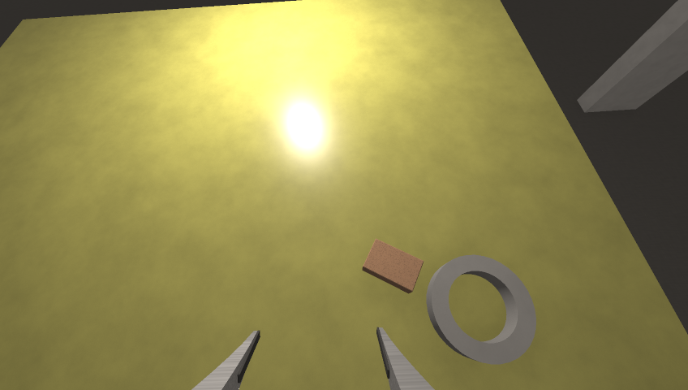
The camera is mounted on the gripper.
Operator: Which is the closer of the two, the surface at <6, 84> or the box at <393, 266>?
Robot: The box at <393, 266>.
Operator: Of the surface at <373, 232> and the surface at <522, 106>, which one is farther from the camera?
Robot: The surface at <522, 106>.
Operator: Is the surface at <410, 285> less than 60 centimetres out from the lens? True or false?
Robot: True.
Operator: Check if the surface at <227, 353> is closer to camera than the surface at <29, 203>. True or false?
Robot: True.
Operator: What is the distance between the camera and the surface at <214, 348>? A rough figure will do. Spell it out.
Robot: Thirty-one centimetres.
